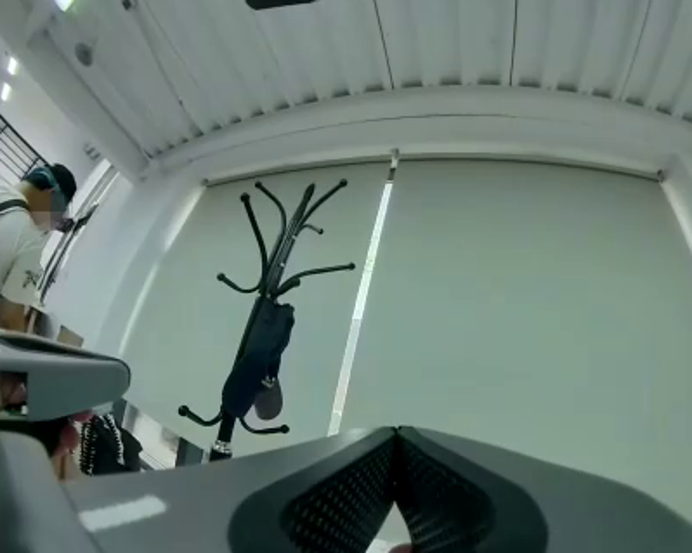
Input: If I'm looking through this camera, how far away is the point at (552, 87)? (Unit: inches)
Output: 40.9 inches
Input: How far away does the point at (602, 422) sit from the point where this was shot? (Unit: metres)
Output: 0.553 metres
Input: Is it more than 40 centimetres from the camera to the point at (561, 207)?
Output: Yep
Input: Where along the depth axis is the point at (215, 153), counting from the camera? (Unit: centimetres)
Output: 208.5 centimetres
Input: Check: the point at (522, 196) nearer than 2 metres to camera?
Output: Yep
